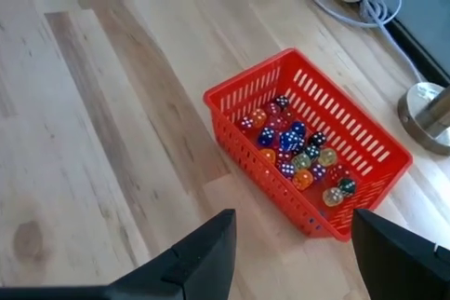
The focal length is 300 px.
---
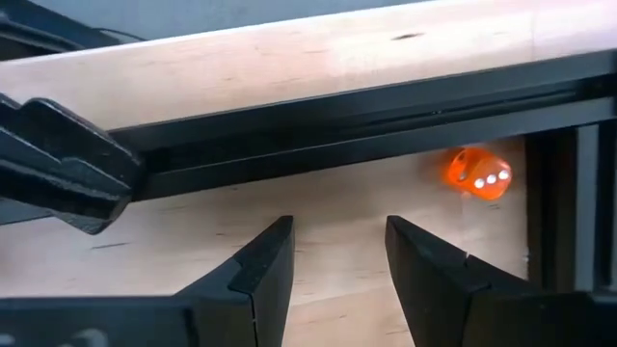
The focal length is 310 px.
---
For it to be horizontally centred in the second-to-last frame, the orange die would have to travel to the left.
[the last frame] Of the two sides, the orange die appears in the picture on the right.
